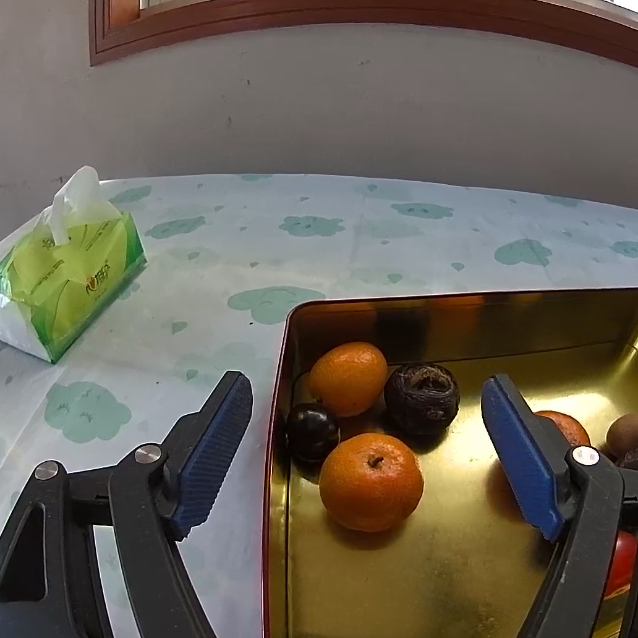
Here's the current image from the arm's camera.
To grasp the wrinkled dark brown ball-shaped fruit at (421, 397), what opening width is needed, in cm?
Around 3.5 cm across.
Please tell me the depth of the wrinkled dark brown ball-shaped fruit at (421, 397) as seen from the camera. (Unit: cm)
Estimated at 16.9 cm.
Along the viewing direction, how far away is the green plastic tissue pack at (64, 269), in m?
Looks like 0.208 m.
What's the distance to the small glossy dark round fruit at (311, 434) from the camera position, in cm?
15.4 cm or so.
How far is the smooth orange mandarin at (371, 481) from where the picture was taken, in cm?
Approximately 12.3 cm.
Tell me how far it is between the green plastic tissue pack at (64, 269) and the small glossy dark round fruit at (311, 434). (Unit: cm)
Approximately 21.1 cm.
